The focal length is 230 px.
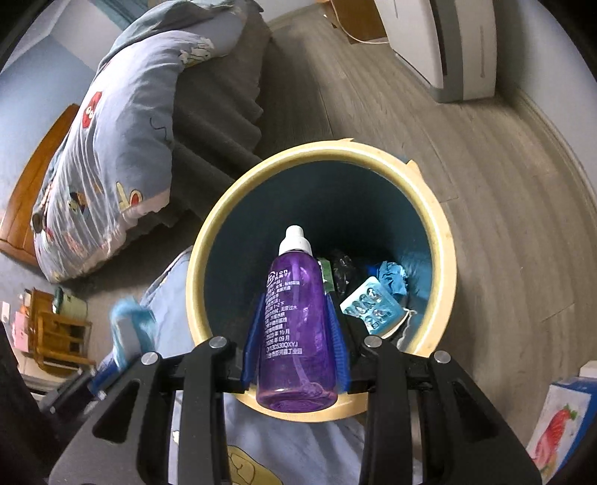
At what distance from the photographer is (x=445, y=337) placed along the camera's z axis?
0.31 metres

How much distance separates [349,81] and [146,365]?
0.90 m

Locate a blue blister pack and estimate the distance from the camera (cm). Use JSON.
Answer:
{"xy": [371, 307], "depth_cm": 28.4}

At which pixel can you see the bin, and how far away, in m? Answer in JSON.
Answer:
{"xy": [437, 210], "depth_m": 0.146}

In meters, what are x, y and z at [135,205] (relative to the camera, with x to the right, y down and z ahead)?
(-0.196, -0.048, 0.229)

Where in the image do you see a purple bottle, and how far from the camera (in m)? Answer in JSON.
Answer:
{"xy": [294, 309], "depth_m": 0.100}

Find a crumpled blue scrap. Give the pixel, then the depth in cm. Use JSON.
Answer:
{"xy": [390, 276], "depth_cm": 32.4}

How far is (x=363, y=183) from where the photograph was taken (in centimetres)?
22.4

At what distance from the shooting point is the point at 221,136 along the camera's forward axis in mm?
359

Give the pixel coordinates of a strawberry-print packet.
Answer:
[556, 429]

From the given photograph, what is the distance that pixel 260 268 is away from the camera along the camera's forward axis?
12.79 inches

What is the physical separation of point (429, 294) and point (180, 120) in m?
0.40

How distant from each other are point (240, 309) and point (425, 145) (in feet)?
1.74

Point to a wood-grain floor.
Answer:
(503, 186)

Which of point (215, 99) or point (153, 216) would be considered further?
point (153, 216)

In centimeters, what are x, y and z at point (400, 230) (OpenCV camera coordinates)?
(11.5, -1.6, 23.3)

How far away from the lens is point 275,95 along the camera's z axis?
0.81 meters

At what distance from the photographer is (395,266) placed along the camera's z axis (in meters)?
0.33

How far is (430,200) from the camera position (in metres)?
0.15

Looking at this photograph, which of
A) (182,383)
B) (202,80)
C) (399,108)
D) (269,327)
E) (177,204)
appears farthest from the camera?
(399,108)

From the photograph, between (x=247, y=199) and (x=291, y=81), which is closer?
(x=247, y=199)

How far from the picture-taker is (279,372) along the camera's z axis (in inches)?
3.12

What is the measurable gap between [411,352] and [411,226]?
0.374ft
